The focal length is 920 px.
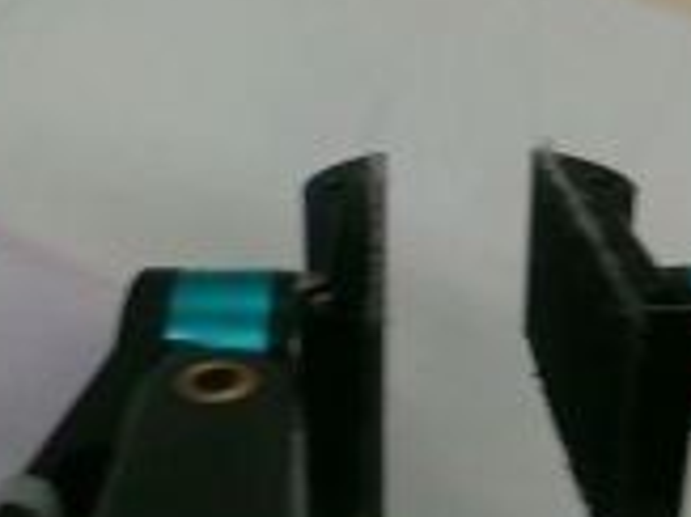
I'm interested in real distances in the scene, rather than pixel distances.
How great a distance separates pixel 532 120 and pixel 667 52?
3.7cm

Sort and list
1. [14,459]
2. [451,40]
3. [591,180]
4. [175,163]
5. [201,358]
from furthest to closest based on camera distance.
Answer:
1. [451,40]
2. [175,163]
3. [14,459]
4. [591,180]
5. [201,358]

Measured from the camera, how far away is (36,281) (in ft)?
0.47

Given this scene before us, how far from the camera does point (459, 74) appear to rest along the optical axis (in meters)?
0.17

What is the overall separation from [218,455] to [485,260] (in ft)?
0.33

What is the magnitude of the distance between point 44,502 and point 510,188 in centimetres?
11.4

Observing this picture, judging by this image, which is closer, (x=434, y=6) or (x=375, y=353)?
(x=375, y=353)

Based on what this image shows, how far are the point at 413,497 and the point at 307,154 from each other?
6.1cm

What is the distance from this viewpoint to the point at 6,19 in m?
0.17

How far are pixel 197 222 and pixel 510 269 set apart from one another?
53 mm

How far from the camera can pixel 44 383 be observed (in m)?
0.14

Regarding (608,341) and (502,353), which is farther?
(502,353)

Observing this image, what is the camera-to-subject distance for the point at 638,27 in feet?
0.61

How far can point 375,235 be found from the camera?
0.284 feet

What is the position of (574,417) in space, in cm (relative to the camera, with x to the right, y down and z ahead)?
(2.2, 1.5, 8.9)

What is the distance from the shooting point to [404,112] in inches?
6.61

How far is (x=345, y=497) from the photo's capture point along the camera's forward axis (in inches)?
3.12

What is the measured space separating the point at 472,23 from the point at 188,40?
0.06 metres

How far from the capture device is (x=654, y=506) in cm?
7.9

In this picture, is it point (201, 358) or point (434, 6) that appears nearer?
point (201, 358)

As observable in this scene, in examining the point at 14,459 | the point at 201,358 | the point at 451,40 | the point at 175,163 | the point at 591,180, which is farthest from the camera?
the point at 451,40

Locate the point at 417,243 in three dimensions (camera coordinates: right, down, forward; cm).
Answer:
(1.2, -0.3, 15.5)

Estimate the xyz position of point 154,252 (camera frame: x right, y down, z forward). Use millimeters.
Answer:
(-30, -1, 148)
